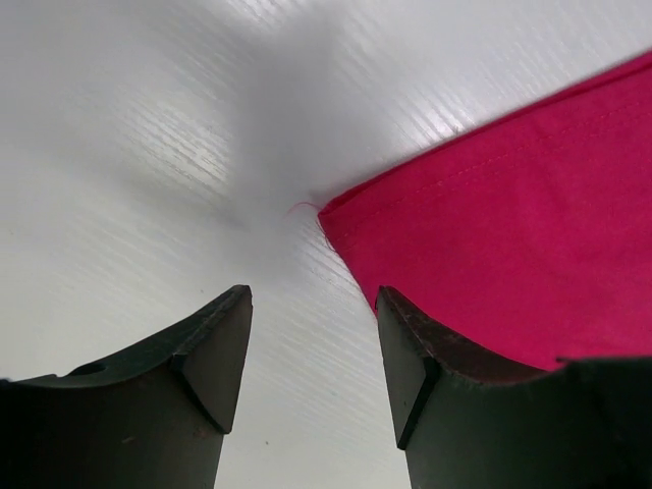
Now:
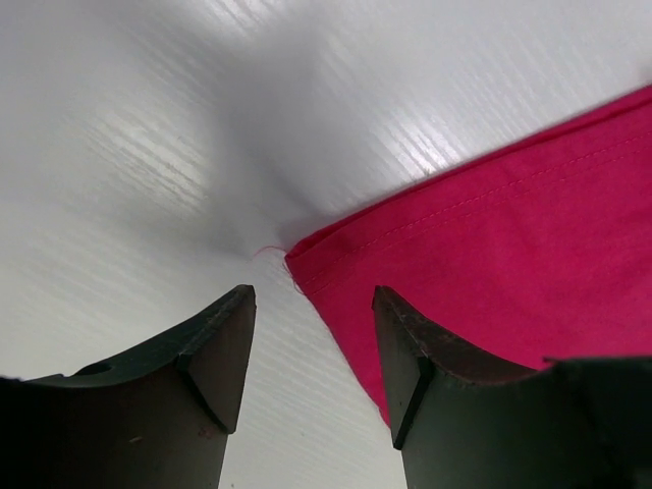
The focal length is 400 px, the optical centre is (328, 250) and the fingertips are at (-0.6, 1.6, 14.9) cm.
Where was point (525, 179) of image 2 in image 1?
[555, 135]
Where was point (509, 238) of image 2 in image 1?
[539, 196]
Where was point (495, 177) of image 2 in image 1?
[524, 133]
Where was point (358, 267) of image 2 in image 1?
[388, 225]
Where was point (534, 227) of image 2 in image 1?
[564, 184]
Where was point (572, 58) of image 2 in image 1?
[605, 8]
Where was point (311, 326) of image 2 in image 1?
[342, 284]
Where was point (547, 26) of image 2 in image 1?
out of view
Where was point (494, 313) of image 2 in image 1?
[523, 273]
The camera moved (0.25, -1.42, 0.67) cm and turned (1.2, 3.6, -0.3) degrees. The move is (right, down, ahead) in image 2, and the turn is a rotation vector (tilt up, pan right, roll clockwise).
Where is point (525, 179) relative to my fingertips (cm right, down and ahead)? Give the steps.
Same point in image 1: (555, 135)
Lens distortion: small
Corrected for the turn = (555, 135) rotated by (-1.2, -3.6, 0.3) degrees = (522, 149)
Shift in y = 149 - 179 = -30 px
Pixels from centre = 149 - 250 = -101 px
Depth = (focal length * move down - pixels from centre * move ahead) / shift = (400 * (-1.42) - (-101) * 0.67) / (-30) = (-568 - (-67.67)) / (-30) = -500.33 / (-30) = 16.7 cm
Right of the camera = (x - centre x) * depth / focal length = (525 - 328) * 16.7 / 400 = 8.2 cm
Down from the camera = (y - centre y) * depth / focal length = (179 - 250) * 16.7 / 400 = -3.0 cm
From the fingertips = (right, down, depth) - fingertips = (8.2, -3.0, 16.7) - (-0.6, 1.6, 14.9) = (8.8, -4.6, 1.8) cm
Between the fingers? no
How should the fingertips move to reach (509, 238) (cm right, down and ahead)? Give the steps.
Same point in image 1: (539, 196)
Lens distortion: small
Corrected for the turn = (539, 196) rotated by (-1.2, -3.6, 0.3) degrees = (508, 207)
Shift in y = 207 - 238 = -31 px
Pixels from centre = 207 - 250 = -43 px
Depth = (focal length * move down - pixels from centre * move ahead) / shift = (400 * (-1.42) - (-43) * 0.67) / (-31) = (-568 - (-28.81)) / (-31) = -539.19 / (-31) = 17.4 cm
Right of the camera = (x - centre x) * depth / focal length = (509 - 328) * 17.4 / 400 = 7.9 cm
Down from the camera = (y - centre y) * depth / focal length = (238 - 250) * 17.4 / 400 = -0.5 cm
From the fingertips = (right, down, depth) - fingertips = (7.9, -0.5, 17.4) - (-0.6, 1.6, 14.9) = (8.5, -2.1, 2.5) cm
Between the fingers? no
